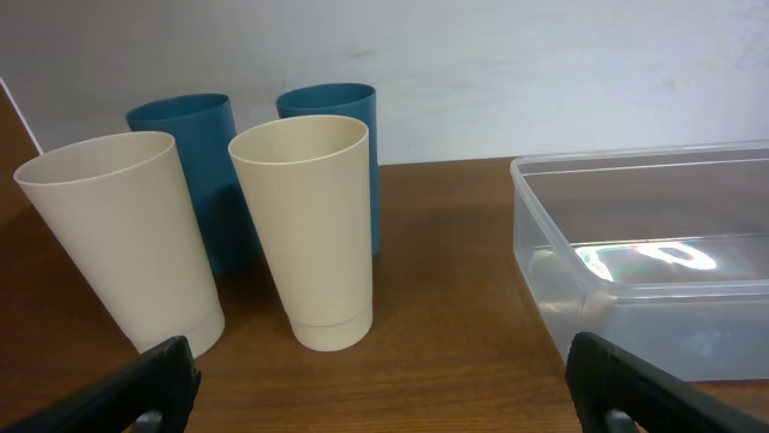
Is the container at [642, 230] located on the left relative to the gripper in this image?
No
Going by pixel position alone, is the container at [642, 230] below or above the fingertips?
Above
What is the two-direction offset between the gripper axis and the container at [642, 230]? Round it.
Right 26 centimetres / down 11 centimetres
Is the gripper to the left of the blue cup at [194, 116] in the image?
No
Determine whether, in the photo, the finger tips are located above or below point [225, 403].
Above
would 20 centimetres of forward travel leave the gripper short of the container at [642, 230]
Yes
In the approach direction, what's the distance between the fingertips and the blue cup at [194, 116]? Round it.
26 centimetres
